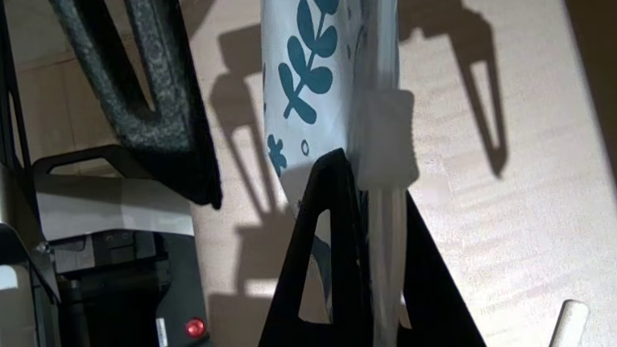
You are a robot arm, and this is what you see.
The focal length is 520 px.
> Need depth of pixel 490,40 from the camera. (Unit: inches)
10.5 in
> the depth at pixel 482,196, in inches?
10.0 in
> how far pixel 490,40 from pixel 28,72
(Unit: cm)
113.8 cm
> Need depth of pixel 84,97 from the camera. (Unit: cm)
112.0 cm
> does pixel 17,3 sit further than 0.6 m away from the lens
Yes
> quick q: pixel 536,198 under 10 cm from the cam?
No
